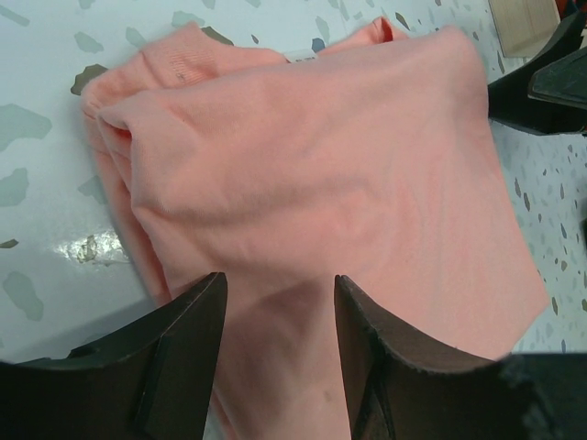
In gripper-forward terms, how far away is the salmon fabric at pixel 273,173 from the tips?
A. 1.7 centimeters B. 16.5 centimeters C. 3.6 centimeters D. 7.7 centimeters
C.
